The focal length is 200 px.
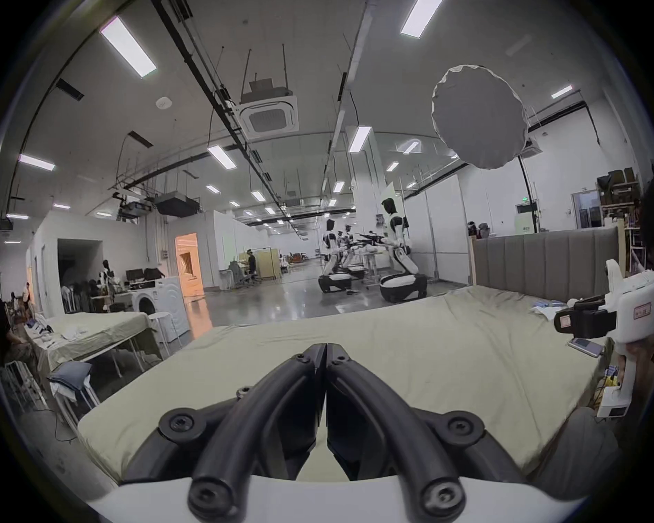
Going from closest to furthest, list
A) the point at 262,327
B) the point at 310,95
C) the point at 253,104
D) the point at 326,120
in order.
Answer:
the point at 262,327, the point at 253,104, the point at 310,95, the point at 326,120

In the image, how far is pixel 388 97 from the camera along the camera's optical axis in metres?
4.284

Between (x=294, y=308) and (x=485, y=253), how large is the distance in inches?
121.39

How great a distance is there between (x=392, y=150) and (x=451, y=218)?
6.016 meters

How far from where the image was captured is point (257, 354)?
2.485 feet

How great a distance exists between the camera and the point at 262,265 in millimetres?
7644

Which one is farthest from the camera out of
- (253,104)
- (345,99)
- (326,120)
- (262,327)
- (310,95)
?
(326,120)

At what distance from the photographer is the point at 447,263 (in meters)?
3.117

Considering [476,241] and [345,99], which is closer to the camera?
[476,241]

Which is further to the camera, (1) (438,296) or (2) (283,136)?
(2) (283,136)

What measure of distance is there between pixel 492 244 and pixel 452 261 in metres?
2.214

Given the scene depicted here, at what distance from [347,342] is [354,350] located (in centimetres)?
9.0

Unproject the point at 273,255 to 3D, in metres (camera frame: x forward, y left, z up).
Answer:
(7.722, 2.134, 0.244)

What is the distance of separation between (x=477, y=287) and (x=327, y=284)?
3.180 meters

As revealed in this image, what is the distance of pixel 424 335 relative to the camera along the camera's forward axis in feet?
2.341

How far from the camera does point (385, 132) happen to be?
20.880ft

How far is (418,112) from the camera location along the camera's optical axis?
495.8 centimetres

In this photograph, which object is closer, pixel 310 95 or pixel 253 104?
pixel 253 104

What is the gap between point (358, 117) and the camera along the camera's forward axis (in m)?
5.341

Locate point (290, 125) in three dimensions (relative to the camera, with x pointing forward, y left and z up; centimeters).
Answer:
(301.3, 66.0, 249.6)

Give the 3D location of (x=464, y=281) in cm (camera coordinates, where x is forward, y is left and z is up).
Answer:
(267.7, -221.6, -32.8)

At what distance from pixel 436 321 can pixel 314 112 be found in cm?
633.7

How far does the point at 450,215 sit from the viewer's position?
2.784m
